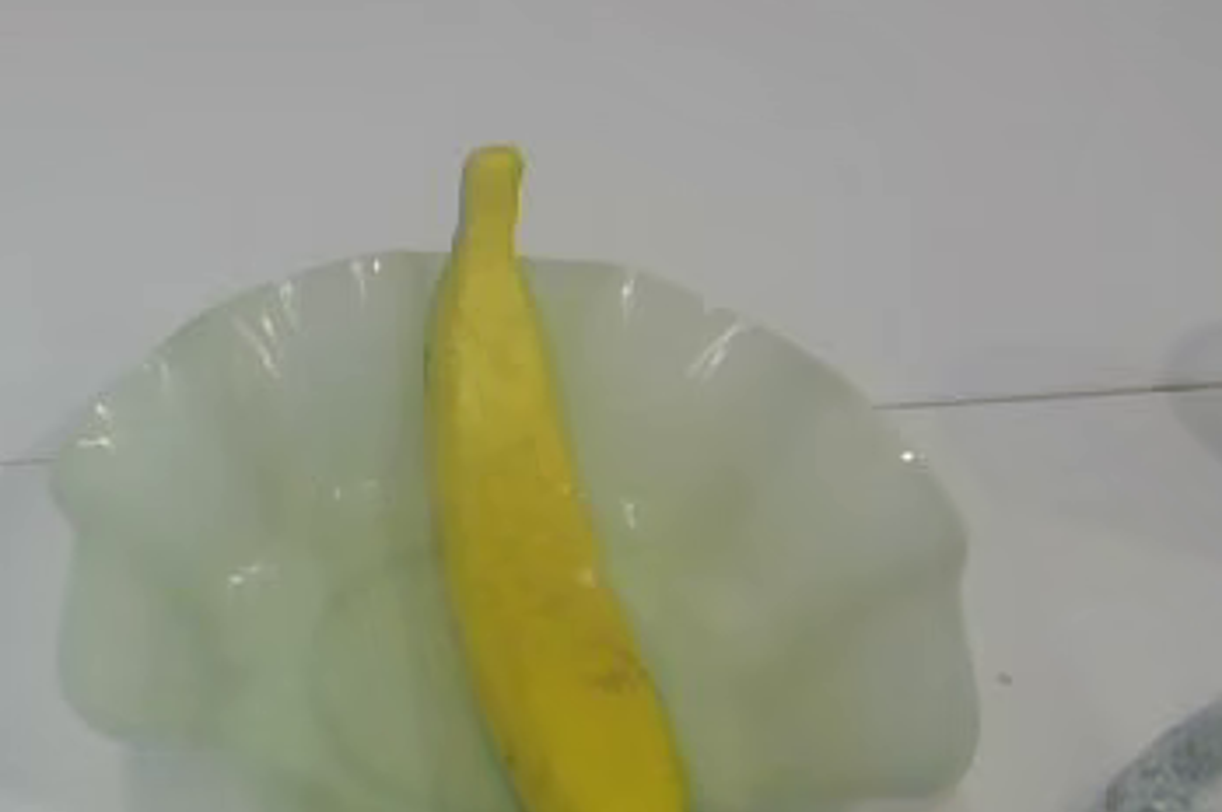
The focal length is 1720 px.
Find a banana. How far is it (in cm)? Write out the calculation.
Location: (537, 572)
Endpoints: (442, 566), (597, 525)
Size in pixels = sqrt((597 - 442)**2 + (566 - 525)**2) = 160 px
Real size ~ 4.1 cm
Depth = focal length * real size / size in pixels = 1720 * 4.1 / 160 = 44.1 cm
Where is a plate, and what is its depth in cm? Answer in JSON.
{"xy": [824, 624], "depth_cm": 42.7}
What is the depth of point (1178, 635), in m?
0.473
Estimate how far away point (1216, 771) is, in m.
0.269
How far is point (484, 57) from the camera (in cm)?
65.5
